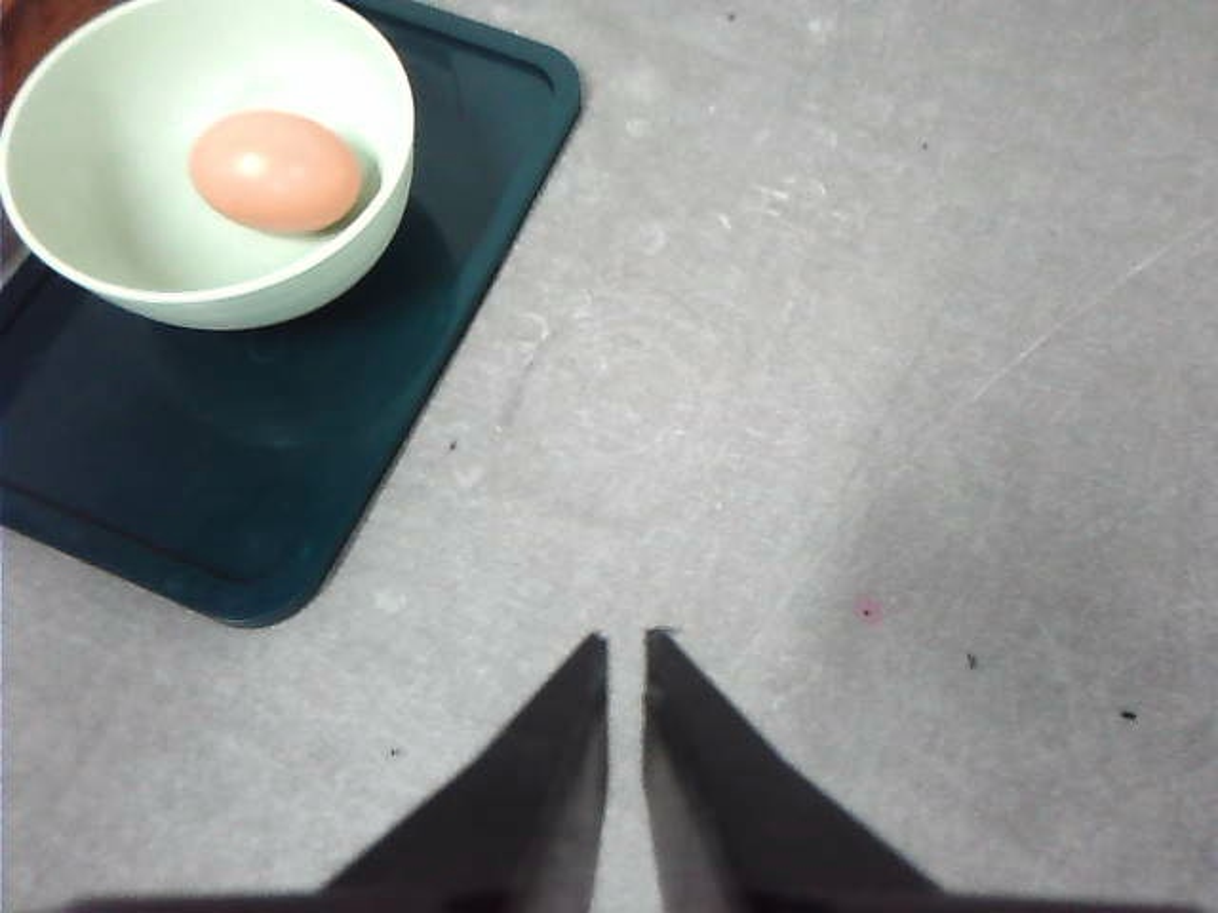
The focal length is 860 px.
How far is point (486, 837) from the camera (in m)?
0.074
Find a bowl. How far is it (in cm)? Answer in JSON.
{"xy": [107, 115], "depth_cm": 31.0}
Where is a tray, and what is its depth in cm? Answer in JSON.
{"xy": [210, 466], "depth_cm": 30.7}
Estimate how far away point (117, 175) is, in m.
0.317
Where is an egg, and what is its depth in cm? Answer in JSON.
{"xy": [276, 172], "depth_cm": 30.8}
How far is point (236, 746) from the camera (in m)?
0.276
